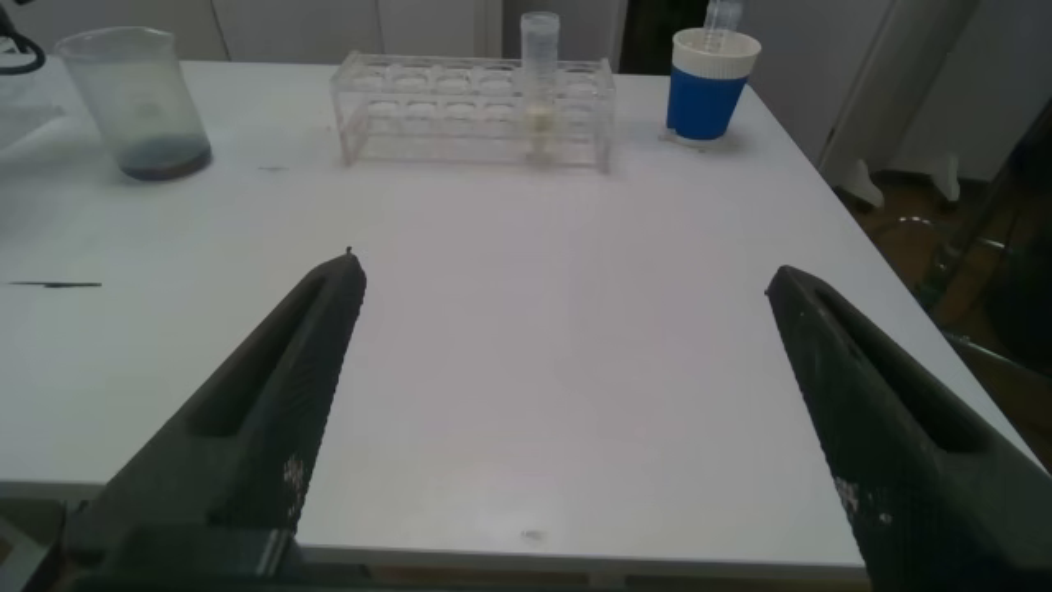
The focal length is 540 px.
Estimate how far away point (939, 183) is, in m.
1.75
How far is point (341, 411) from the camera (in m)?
0.28
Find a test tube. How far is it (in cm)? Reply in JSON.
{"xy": [543, 50], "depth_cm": 43.3}
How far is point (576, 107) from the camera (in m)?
0.46
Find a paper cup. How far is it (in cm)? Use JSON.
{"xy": [710, 74], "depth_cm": 47.1}
